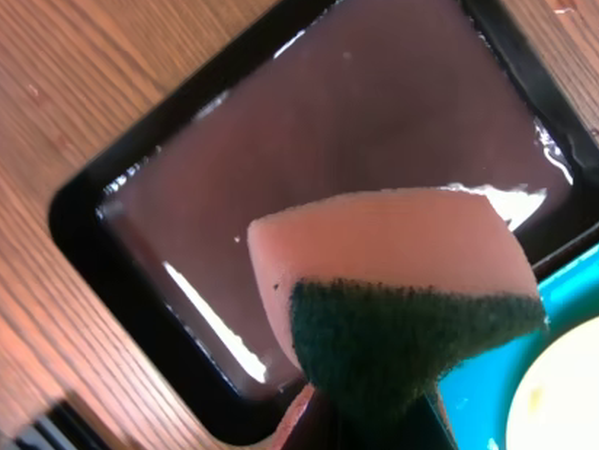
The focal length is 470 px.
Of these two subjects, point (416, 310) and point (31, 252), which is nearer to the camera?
point (416, 310)

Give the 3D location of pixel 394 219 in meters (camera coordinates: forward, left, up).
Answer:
(0.075, -0.015, 0.001)

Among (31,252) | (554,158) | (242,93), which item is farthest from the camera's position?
(31,252)

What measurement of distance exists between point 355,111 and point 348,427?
231mm

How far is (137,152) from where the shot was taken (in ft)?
0.975

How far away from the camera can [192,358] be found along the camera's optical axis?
1.035 ft

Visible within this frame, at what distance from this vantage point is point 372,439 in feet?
0.213

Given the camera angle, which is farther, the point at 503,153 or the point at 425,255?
the point at 503,153

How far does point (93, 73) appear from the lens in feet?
1.017

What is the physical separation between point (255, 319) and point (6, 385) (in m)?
0.196

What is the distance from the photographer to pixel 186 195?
1.007ft

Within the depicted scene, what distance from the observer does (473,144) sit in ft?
0.862

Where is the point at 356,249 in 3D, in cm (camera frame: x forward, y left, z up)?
(7.1, -0.9, -0.4)

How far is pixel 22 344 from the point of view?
0.360 meters

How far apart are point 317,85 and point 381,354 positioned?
0.235 metres

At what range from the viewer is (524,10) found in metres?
0.247

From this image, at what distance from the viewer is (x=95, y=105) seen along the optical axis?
1.029 ft

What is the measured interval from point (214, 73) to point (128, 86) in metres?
0.060

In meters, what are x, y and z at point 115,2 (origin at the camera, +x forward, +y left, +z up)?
(0.299, 0.109, 0.134)

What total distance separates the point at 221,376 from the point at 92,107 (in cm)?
19.1

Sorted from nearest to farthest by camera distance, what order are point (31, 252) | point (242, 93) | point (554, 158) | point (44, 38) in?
point (554, 158) < point (242, 93) < point (44, 38) < point (31, 252)

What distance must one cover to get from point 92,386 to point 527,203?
1.046ft

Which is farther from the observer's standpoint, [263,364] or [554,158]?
[263,364]
